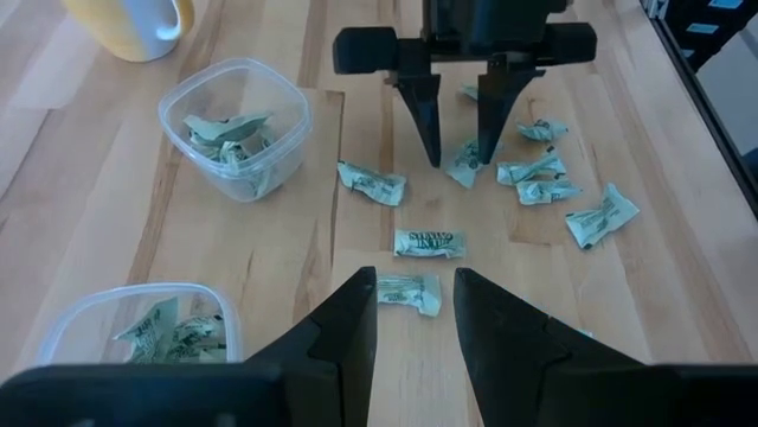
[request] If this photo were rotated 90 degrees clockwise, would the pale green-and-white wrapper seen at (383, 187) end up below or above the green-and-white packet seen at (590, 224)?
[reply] above
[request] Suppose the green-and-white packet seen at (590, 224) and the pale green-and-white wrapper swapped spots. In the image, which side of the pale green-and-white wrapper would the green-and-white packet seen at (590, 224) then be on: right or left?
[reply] left
